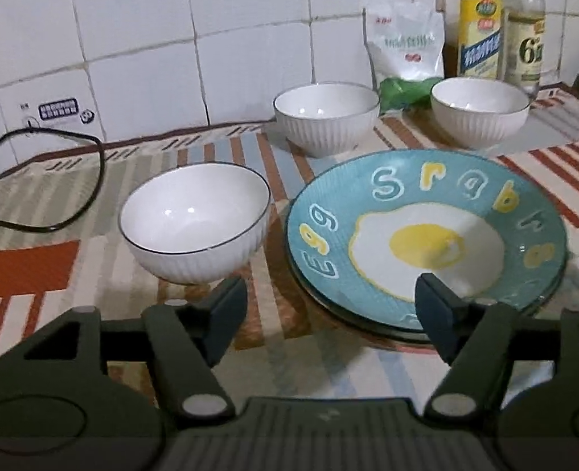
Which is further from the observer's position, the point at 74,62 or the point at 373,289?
the point at 74,62

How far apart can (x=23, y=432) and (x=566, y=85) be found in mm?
806

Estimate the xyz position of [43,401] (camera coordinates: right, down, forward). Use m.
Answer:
(-0.042, 0.029, 0.060)

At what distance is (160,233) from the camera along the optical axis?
0.338m

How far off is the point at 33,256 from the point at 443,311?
399 mm

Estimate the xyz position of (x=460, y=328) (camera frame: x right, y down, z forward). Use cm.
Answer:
(4.2, 2.4, 9.9)

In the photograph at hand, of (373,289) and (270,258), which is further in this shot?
(270,258)

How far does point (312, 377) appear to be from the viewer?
0.254m

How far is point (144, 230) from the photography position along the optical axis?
323 mm

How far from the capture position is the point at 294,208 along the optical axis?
305 mm

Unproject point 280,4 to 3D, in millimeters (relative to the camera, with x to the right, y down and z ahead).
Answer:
(-16, -289, 481)

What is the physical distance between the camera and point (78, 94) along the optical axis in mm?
500

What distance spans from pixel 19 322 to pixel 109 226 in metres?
0.139

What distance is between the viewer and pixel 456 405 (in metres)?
0.060

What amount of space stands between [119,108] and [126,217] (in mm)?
285

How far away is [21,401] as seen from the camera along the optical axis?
5.8 centimetres

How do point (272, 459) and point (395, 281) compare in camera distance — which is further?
point (395, 281)

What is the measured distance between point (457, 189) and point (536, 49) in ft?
1.144

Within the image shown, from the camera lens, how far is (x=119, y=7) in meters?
0.444

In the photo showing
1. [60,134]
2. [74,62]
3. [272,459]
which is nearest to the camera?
[272,459]

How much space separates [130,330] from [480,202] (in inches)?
12.05

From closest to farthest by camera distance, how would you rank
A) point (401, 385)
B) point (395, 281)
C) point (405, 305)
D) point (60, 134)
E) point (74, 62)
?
point (401, 385) → point (405, 305) → point (395, 281) → point (74, 62) → point (60, 134)

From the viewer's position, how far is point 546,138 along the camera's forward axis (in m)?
0.457
